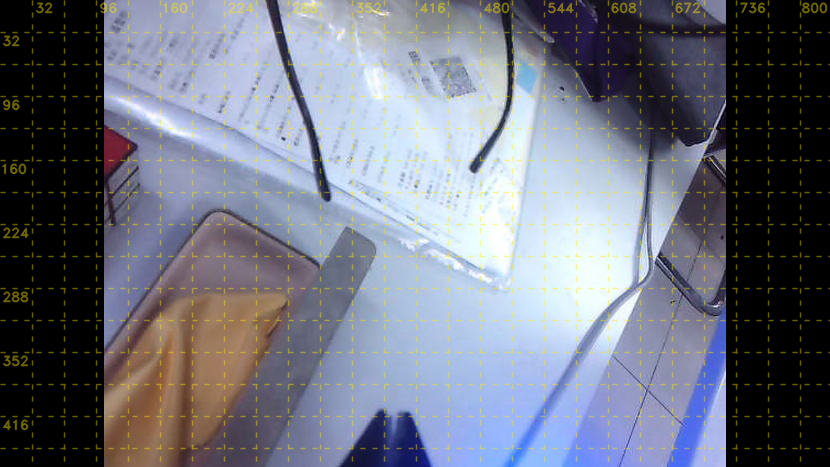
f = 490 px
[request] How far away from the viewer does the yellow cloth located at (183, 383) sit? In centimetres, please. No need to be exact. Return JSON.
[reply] {"result_cm": 22}
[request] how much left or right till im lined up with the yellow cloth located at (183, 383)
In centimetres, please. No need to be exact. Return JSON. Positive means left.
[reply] {"left_cm": 11}
